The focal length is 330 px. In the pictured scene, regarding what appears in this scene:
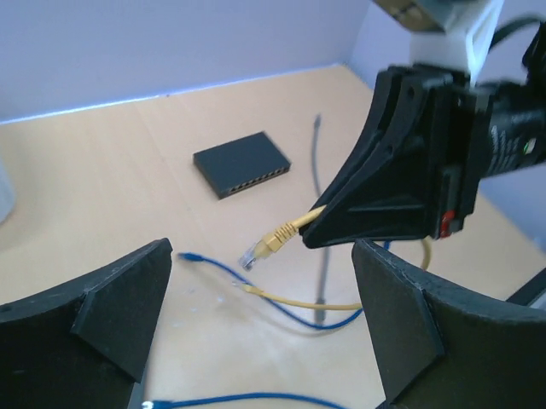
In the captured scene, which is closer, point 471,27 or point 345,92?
point 471,27

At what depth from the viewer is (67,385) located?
2.94 inches

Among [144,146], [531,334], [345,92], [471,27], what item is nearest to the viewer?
[531,334]

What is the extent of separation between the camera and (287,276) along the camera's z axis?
1.739 feet

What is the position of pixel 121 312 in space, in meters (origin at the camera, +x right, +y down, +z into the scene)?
(-0.046, 0.031, 0.099)

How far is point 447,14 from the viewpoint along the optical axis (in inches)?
6.70

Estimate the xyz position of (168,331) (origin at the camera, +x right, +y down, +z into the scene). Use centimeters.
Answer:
(-14.4, 16.5, 44.8)

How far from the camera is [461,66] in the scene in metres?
0.178

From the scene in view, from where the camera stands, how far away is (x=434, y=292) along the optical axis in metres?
0.084

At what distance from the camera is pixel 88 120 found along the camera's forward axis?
63.4 centimetres

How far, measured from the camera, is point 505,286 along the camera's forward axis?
0.604m

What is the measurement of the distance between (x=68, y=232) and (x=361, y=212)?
1.531ft

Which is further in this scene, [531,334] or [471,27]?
[471,27]

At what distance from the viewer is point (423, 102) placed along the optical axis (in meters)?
0.176

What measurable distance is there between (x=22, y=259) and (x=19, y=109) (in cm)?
30.0

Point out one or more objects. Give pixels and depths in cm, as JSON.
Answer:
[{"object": "black switch", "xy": [243, 164], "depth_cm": 61.3}]

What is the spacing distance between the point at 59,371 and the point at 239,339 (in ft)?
1.364

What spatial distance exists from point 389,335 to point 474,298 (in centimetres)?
3.0
